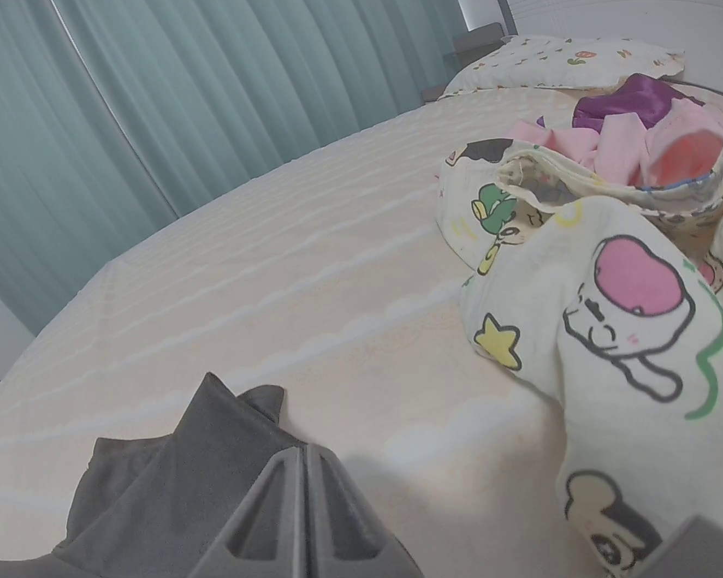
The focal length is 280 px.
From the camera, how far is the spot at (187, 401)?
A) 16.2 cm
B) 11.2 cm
A
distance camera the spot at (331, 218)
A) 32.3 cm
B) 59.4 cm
A
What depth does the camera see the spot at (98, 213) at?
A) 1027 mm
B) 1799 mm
A
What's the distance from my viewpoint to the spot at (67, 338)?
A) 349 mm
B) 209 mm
A
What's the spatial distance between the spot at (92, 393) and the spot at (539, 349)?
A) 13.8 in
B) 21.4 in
A
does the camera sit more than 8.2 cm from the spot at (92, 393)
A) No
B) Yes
B
